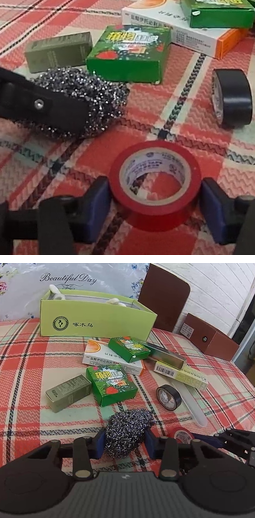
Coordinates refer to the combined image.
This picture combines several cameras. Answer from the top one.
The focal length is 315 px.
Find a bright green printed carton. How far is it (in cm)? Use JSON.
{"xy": [130, 54], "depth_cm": 24.5}
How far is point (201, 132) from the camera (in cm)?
20.3
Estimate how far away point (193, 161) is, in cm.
14.2
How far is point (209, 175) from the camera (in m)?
0.176
